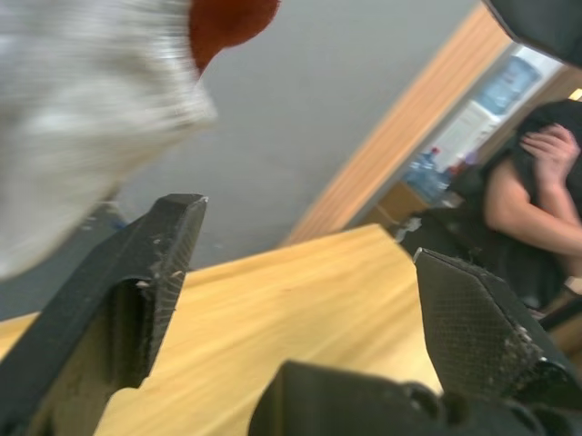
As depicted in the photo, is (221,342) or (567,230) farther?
(567,230)

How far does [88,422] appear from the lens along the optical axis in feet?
0.21

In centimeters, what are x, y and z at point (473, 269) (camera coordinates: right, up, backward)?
(4.2, -1.2, -8.2)

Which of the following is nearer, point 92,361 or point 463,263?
point 92,361

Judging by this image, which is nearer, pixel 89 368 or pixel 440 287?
pixel 89 368

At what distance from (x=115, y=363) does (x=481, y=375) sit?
0.232ft

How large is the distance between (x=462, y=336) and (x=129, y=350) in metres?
0.07

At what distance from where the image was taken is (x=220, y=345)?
0.25 metres

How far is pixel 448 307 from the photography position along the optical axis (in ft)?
0.28

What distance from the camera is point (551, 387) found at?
60 mm

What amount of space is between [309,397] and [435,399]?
0.02 m

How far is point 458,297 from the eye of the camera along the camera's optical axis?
0.273 ft

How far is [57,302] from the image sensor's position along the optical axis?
6.0 centimetres

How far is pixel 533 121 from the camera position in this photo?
86.9 cm

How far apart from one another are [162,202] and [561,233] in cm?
99.7

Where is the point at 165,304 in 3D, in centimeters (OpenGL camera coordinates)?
(-2.4, -1.6, -6.7)

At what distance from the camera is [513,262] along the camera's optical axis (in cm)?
87.9

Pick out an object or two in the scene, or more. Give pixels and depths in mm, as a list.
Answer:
- person (546, 181): 847 mm
